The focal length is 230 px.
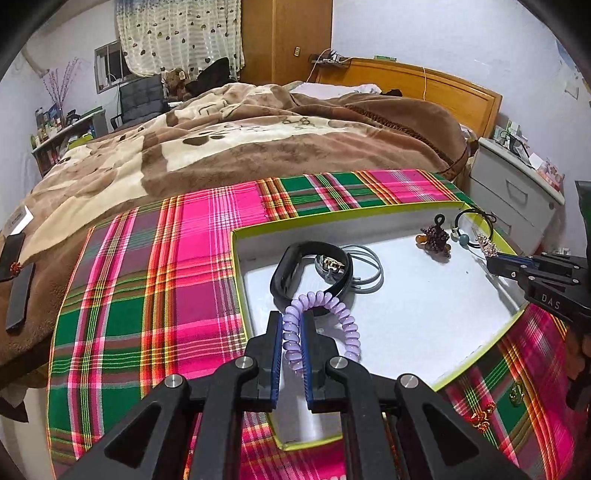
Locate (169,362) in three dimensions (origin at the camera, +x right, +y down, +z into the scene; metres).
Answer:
(-0.085, 0.080, 0.120)

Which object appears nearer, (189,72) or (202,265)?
(202,265)

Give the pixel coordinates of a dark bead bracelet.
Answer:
(435, 238)

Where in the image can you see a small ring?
[516,393]

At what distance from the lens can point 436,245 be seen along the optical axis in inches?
7.63

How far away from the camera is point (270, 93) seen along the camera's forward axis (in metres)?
1.028

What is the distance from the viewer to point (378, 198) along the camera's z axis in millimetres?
279

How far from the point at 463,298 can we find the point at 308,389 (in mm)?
181

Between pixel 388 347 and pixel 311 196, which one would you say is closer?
pixel 388 347

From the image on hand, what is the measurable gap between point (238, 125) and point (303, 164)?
0.404m

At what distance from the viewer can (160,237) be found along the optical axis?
212mm

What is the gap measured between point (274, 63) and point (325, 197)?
5.885ft

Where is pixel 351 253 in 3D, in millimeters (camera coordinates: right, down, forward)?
(50, 11, 199)

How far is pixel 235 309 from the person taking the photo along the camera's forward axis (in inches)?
6.14

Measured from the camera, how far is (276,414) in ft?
0.333

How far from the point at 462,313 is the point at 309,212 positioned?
0.606 feet

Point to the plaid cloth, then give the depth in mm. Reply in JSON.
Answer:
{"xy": [165, 277], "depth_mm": 173}

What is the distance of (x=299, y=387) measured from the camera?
11.5 cm

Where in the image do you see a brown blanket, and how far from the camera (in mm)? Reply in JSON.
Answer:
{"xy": [258, 139], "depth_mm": 589}

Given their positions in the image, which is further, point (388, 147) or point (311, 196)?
point (388, 147)

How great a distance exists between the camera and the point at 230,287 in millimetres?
171

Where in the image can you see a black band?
(295, 273)

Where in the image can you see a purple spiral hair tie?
(346, 318)
